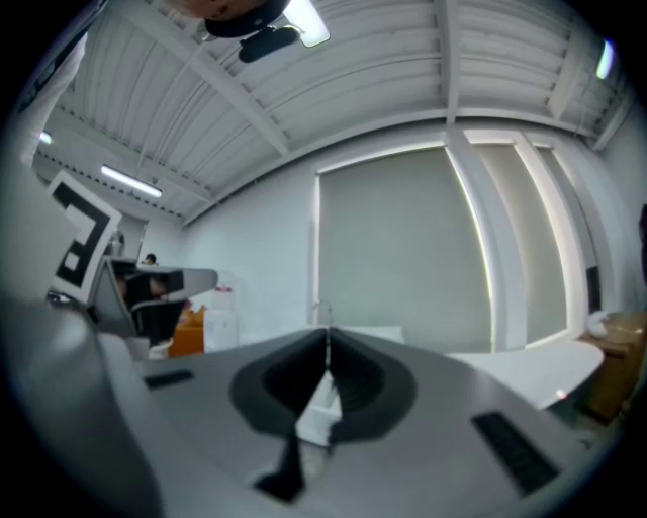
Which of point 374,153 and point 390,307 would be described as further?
point 374,153

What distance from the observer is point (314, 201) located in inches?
64.63

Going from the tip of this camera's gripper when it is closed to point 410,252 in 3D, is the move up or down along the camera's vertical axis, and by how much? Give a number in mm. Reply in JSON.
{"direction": "up", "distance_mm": 90}

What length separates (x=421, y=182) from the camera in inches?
49.00

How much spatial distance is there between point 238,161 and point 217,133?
20.36 inches

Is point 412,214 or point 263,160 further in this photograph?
point 263,160

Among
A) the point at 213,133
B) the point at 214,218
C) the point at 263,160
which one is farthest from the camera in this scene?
the point at 214,218

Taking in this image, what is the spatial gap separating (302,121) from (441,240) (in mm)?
1854

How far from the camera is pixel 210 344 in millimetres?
1381

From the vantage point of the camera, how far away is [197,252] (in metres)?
2.68

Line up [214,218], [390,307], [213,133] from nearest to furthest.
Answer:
[390,307]
[213,133]
[214,218]

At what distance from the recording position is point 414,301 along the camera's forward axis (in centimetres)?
108.7

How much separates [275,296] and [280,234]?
67.4cm

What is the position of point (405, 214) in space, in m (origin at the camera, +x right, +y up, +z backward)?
(0.716, 0.376, -1.259)

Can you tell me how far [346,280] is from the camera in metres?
1.38

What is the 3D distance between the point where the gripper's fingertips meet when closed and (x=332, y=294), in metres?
1.34

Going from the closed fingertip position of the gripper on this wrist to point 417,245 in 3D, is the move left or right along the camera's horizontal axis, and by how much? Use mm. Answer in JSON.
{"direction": "right", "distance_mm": 768}

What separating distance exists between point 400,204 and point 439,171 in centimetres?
55.5

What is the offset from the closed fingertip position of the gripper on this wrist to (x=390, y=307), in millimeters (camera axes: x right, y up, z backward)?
(534, -358, -1055)

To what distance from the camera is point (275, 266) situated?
1.56 meters

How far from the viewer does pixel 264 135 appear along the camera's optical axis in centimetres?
137.2

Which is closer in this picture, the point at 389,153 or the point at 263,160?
the point at 389,153

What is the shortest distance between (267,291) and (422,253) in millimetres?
1524

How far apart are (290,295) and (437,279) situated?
4.191ft

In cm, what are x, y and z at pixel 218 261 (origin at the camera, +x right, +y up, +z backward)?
(-170.9, -7.5, -214.3)

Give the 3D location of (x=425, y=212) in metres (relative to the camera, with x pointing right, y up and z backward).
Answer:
(0.872, 0.387, -1.185)

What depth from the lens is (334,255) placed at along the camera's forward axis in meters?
1.49
